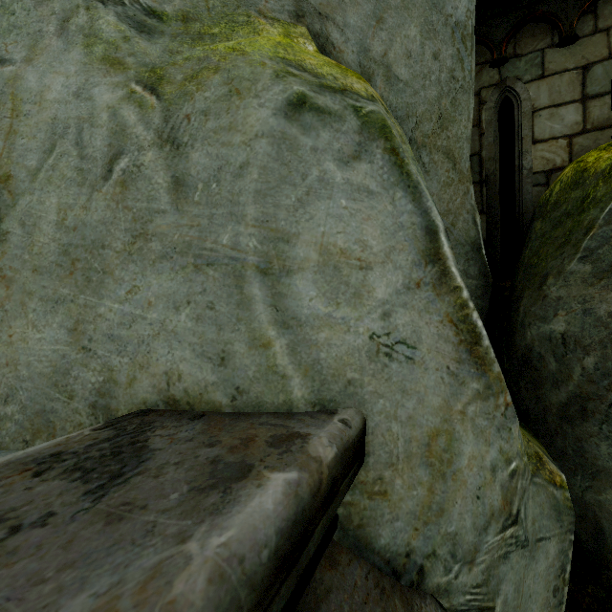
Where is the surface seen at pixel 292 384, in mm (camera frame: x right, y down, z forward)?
(-46, 260, 1007)

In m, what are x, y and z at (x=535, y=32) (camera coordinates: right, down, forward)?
(2.20, -2.61, 2.92)

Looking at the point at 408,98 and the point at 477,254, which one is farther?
the point at 477,254

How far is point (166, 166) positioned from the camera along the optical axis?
115 cm

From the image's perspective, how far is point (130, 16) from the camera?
1.34 metres

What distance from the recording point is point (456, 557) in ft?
3.40

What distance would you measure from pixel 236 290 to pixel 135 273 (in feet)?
1.26

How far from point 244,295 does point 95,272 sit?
57 centimetres

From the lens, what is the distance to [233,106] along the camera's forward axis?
1.15m

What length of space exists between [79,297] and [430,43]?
236 centimetres

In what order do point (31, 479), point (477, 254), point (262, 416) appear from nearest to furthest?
point (31, 479) < point (262, 416) < point (477, 254)

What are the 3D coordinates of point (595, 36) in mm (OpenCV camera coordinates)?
(2581, -2402, 2730)

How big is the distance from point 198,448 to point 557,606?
180 centimetres

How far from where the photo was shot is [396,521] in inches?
39.0

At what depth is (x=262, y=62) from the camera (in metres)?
1.17

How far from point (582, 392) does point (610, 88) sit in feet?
9.31

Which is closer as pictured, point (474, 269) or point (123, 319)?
point (123, 319)

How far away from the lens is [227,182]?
1.13m

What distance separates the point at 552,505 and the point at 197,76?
240cm

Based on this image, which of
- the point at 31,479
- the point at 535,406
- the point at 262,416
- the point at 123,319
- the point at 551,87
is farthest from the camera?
the point at 551,87

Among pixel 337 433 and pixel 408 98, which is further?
pixel 408 98

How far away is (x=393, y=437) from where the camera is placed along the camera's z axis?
104 cm

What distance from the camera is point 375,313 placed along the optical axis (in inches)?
43.8
